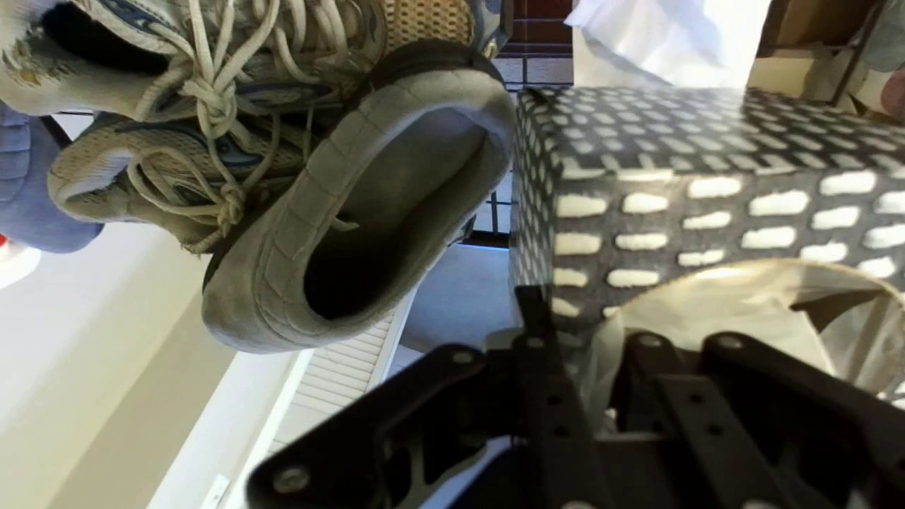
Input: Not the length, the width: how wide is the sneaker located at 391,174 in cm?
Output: 8.7 centimetres
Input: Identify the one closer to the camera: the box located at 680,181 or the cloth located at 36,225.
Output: the box
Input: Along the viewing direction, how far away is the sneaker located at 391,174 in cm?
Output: 27.2 centimetres
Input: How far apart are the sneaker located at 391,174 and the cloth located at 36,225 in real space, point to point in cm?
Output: 33.6 centimetres
